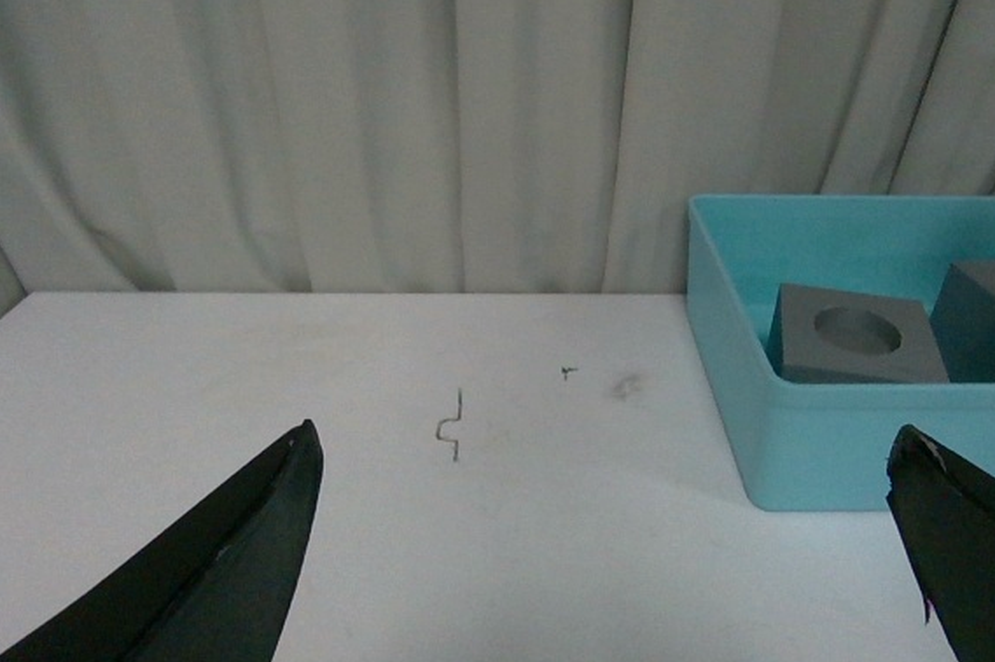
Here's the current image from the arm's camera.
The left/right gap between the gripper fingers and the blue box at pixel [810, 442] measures 14.4 centimetres right.
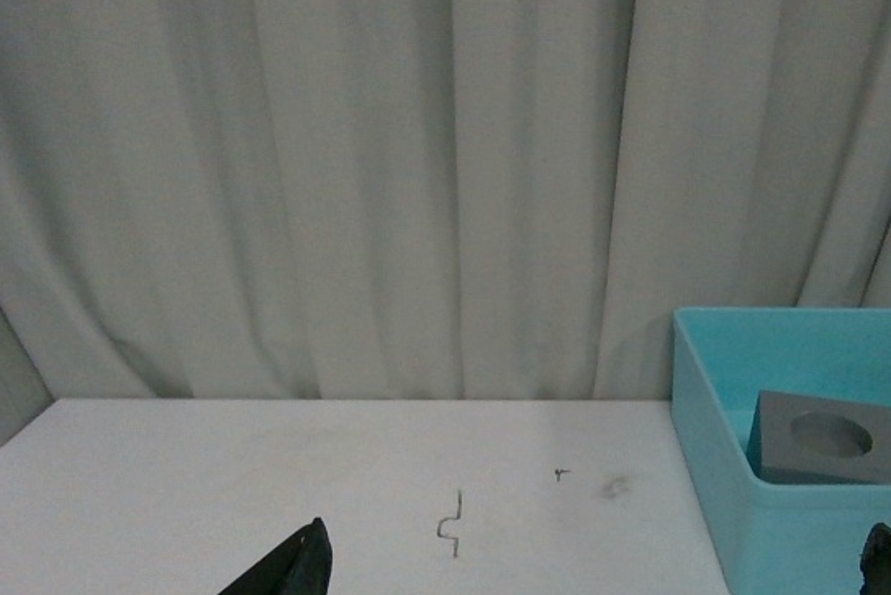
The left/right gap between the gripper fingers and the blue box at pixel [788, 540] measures 14.5 centimetres right.
